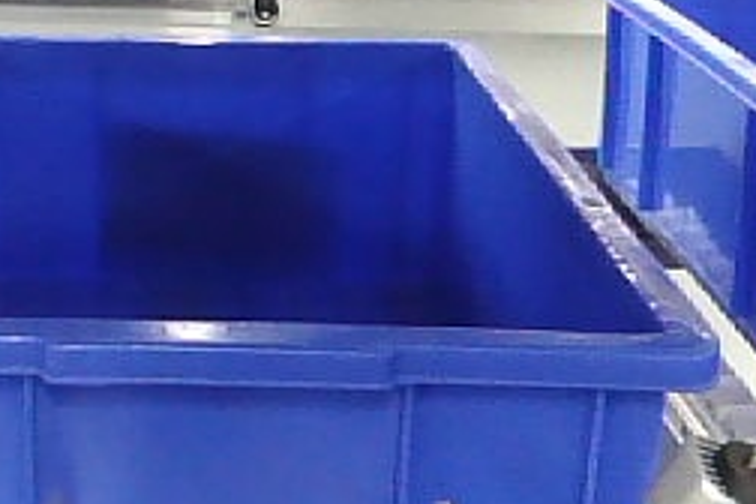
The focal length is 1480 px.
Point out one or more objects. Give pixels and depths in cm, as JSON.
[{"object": "blue bin", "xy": [745, 157], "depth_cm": 90.4}]
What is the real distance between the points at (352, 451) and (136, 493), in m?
0.08
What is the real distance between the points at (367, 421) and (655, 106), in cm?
62.0
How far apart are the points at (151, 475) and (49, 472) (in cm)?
3.8
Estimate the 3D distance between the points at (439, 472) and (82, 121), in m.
0.48
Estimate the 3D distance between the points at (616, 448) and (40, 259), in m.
0.52
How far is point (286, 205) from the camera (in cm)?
97.9
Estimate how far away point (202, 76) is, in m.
0.96
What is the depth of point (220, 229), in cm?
98.7
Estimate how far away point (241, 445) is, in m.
0.54
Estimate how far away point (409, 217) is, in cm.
97.8
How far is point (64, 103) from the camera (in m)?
0.97
